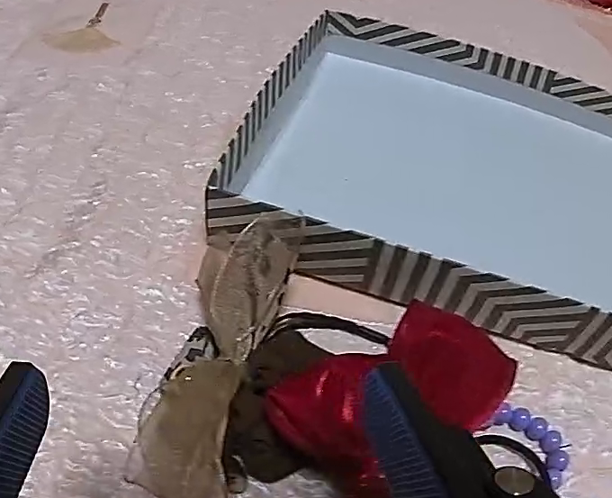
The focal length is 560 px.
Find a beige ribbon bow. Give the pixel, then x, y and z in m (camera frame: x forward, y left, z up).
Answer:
(206, 397), at (0.172, 0.031, -0.048)

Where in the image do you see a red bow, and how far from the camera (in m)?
(440, 370), 0.178 m

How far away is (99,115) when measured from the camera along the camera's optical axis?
13.10 inches

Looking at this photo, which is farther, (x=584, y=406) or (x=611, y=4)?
(x=611, y=4)

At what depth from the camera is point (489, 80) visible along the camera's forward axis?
0.39 meters

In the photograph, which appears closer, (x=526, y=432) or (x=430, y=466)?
(x=430, y=466)

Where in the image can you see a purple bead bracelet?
(548, 438)

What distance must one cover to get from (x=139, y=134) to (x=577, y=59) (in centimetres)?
43.2

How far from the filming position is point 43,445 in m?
0.18

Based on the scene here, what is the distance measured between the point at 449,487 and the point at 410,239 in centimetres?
21.3

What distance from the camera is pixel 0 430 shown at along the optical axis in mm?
80

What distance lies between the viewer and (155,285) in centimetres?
24.6

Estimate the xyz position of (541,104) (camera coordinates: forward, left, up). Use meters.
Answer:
(0.384, -0.182, 0.106)

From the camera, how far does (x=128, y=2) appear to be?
18.13 inches

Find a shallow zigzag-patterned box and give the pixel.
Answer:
(476, 294)

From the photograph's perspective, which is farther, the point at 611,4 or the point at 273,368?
the point at 611,4

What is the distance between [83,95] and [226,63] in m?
0.11

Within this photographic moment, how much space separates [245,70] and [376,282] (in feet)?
0.70

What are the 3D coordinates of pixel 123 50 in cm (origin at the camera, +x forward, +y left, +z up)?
(39.4, 13.8, 15.5)

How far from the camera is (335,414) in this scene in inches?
6.61

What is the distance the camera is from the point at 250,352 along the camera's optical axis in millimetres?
192
